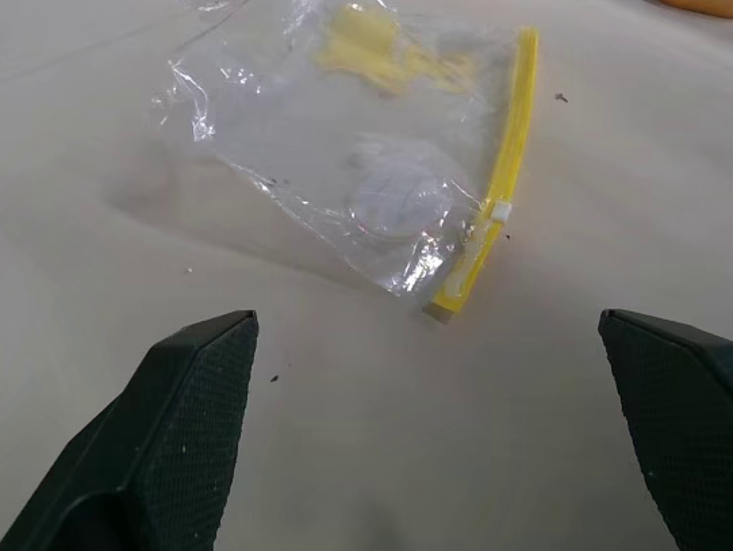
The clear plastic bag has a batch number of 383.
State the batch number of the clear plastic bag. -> 383
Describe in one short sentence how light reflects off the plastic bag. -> The crinkled plastic shows bright, shiny highlights.
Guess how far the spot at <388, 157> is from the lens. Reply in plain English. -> The depth at the spot at <388, 157> is 232 mm.
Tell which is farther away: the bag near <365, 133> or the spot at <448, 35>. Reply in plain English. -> As for the bag near <365, 133> and the spot at <448, 35>, the farther away is the spot at <448, 35>.
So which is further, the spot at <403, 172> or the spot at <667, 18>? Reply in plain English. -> Measured from the camera, the farther of the spot at <403, 172> and the spot at <667, 18> is the spot at <667, 18>.
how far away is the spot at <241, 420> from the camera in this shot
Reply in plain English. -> The camera sees the spot at <241, 420> at a depth of 92 mm.
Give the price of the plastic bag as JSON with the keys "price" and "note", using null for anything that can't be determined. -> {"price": null, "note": "The price can't be told from the photo."}
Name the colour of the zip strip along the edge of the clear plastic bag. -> Yellow
